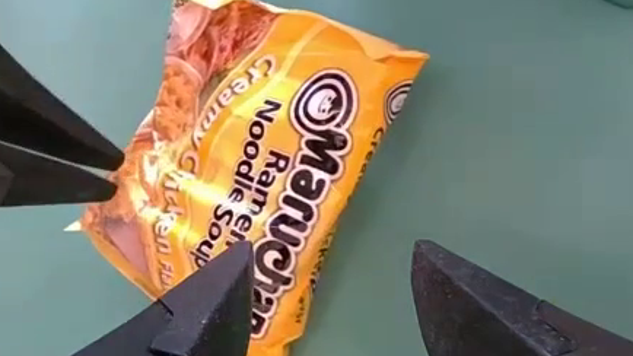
The nearer to the camera, of the point at (124, 31) and the point at (323, 174), is the point at (323, 174).
The real-world distance between the point at (435, 22) and the point at (308, 190) is approximately 8.2 centimeters.
With the point at (308, 190) set to zero depth, the point at (435, 22) sits at 3.0 centimeters.
Along the optical axis, the point at (37, 44) lies beyond the point at (213, 191) by 15.3 centimeters.
The distance from the camera to the point at (193, 108) is 17.5 centimeters.
Measured in 3D, the distance from the point at (124, 31) to the point at (323, 174) is 18.6 centimeters.
